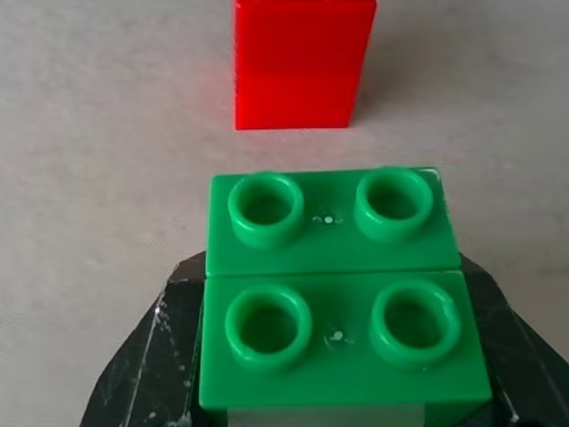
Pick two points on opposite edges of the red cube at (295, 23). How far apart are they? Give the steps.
Actual size ≈ 3.1 cm
Edges: (234, 25), (371, 22)
Size in the image = √((371 − 234)² + (25 − 22)²) = 137 px
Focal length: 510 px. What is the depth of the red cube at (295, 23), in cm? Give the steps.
Depth = focal length × actual size ÷ size in the image = 510 × 3.1 ÷ 137 = 11.5 cm
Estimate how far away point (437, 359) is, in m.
0.061
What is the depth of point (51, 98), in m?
0.146
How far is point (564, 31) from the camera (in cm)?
17.2
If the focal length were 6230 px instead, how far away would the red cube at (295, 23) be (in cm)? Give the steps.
Depth = focal length × actual size ÷ size in the image = 6230 × 3.1 ÷ 137 = 141.0 cm
